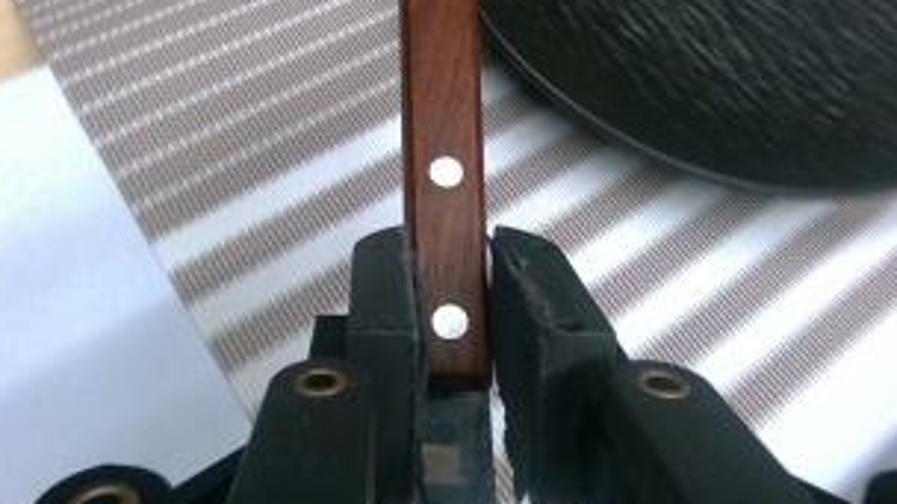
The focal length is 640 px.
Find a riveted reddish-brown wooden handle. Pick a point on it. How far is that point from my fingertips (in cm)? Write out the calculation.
Where the fingertips would meet: pixel (449, 284), depth ~ 11.4 cm
Riveted reddish-brown wooden handle: pixel (444, 210), depth ~ 9.6 cm
Ahead = object depth - fingertip depth = 9.6 - 11.4 = -1.8 cm
Right of the fingertips ~ -0.2 cm
Down from the fingertips ~ -1.2 cm
Distance = sqrt(ahead**2 + right**2 + down**2) = sqrt((-1.8)**2 + (-0.2)**2 + (-1.2)**2) = 2.2 cm
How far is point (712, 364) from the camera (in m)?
0.183
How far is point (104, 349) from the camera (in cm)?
16.9
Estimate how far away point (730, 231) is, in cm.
20.2
